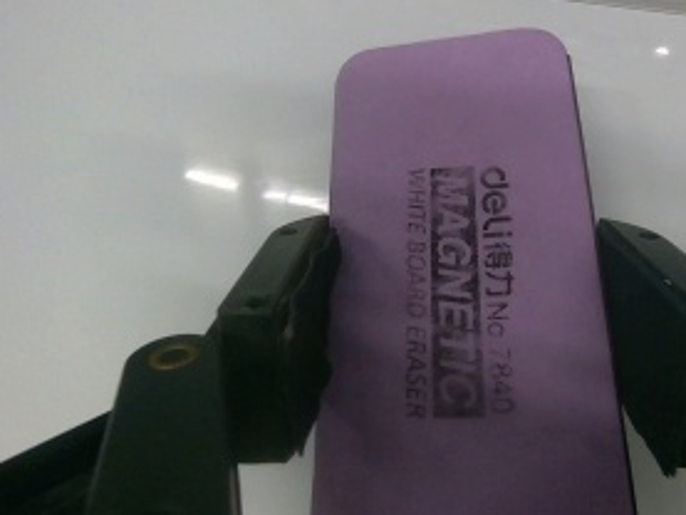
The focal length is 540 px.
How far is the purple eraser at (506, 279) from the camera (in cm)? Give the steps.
Real span: about 4.1 cm
Edges: (338, 279), (598, 279)
Span in pixels = 598 - 338 = 260 px
Distance from the camera = focal length * real span / span in pixels = 540 * 4.1 / 260 = 8.5 cm
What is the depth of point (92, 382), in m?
0.13
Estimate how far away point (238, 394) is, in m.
0.07
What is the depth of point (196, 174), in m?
0.15
